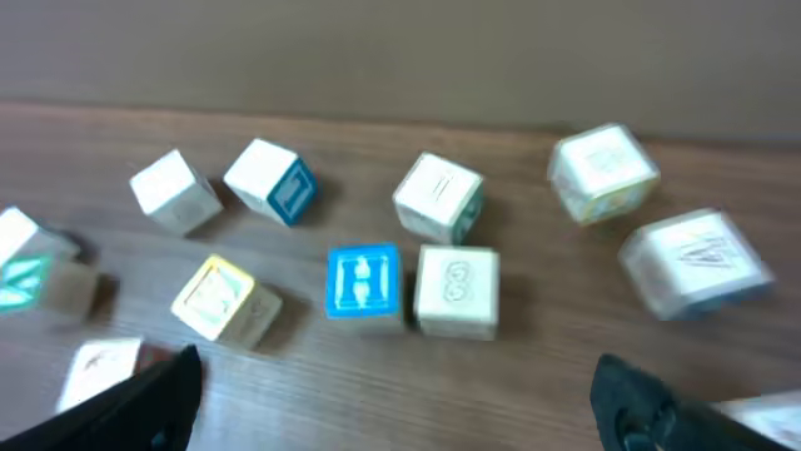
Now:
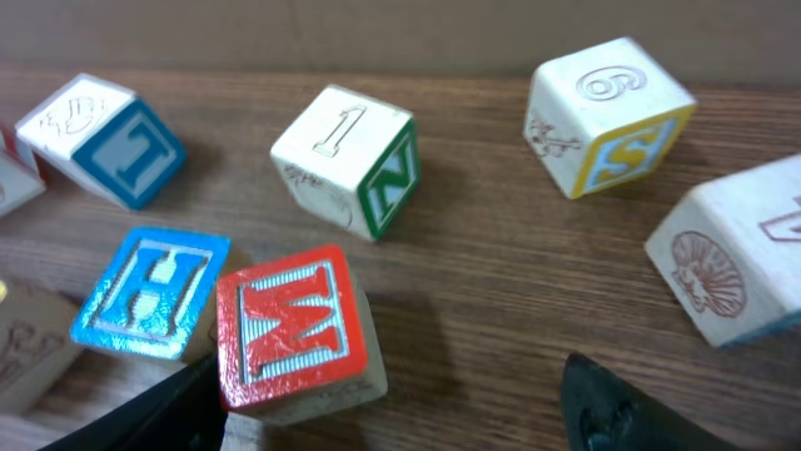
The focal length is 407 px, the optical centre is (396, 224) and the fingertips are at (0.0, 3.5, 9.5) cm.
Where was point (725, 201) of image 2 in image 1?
[663, 239]
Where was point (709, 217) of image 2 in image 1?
[653, 248]
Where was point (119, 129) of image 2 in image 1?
[288, 177]
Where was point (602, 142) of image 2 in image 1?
[602, 197]
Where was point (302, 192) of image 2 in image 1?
[409, 220]
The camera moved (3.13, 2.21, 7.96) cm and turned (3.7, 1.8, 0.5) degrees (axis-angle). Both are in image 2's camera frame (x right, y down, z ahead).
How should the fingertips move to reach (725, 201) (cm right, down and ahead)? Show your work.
In image 1: (663, 239)
Lens distortion: small
Without the rotation = (663, 239) rotated by (-3.7, -1.8, -0.5) degrees = (646, 263)
Disparity in x = 646 - 725 = -79 px
Pixels from centre = 646 - 396 = 250 px
Depth = (focal length * move right - pixels from centre * move ahead) / disparity = (407 * 3.13 - 250 * 7.96) / (-79) = (1273.91 - 1990) / (-79) = -716.09 / (-79) = 9.1 cm
Right of the camera = (x - centre x) * depth / focal length = (725 - 396) * 9.1 / 407 = 7.4 cm
Down from the camera = (y - centre y) * depth / focal length = (201 - 224) * 9.1 / 407 = -0.5 cm
Offset = (right, down, depth) - fingertips = (7.4, -0.5, 9.1) - (0.0, 3.5, 9.5) = (7.4, -4.0, -0.4) cm
Would closing now pinch that exact spot? no
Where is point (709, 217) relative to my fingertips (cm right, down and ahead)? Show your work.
In image 1: (653, 248)
Lens distortion: small
Without the rotation = (653, 248) rotated by (-3.7, -1.8, -0.5) degrees = (637, 272)
Disparity in x = 637 - 709 = -72 px
Pixels from centre = 637 - 396 = 241 px
Depth = (focal length * move right - pixels from centre * move ahead) / disparity = (407 * 3.13 - 241 * 7.96) / (-72) = (1273.91 - 1918.36) / (-72) = -644.45 / (-72) = 9.0 cm
Right of the camera = (x - centre x) * depth / focal length = (709 - 396) * 9.0 / 407 = 6.9 cm
Down from the camera = (y - centre y) * depth / focal length = (217 - 224) * 9.0 / 407 = -0.2 cm
Offset = (right, down, depth) - fingertips = (6.9, -0.2, 9.0) - (0.0, 3.5, 9.5) = (6.9, -3.7, -0.5) cm
Would closing now pinch that exact spot? no
